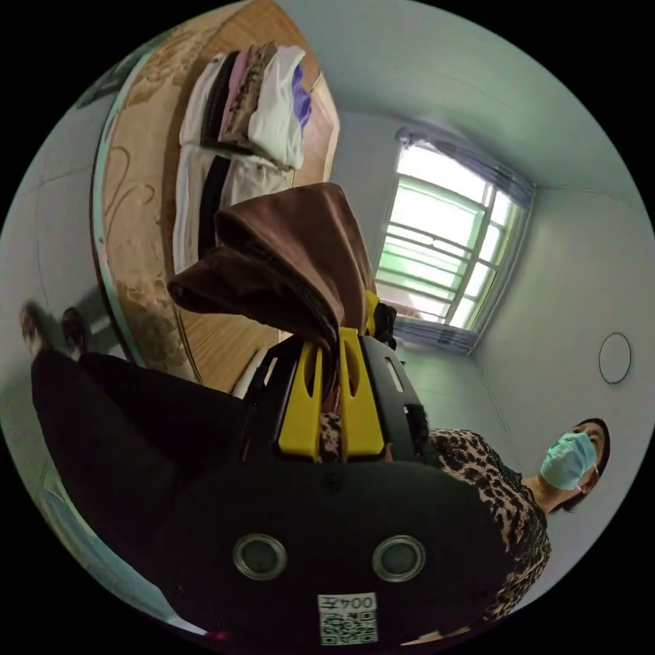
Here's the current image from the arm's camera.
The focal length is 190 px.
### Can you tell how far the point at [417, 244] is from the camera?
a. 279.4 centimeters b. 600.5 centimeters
a

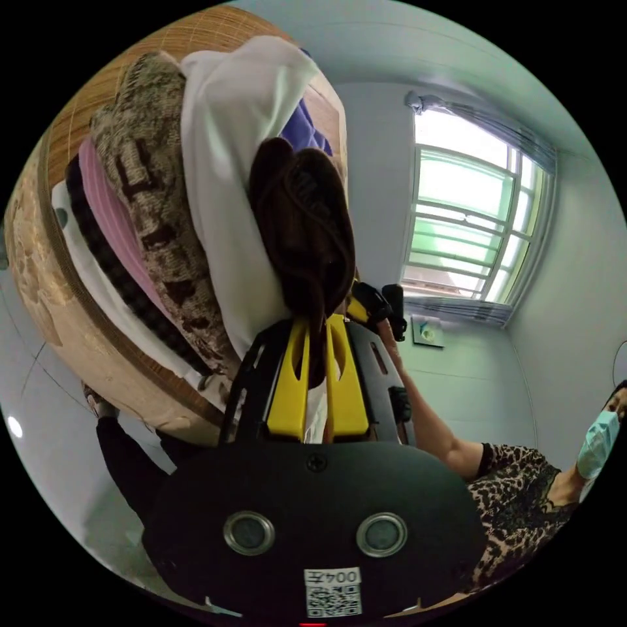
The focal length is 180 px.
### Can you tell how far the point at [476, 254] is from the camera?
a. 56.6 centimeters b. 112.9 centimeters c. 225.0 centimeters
c

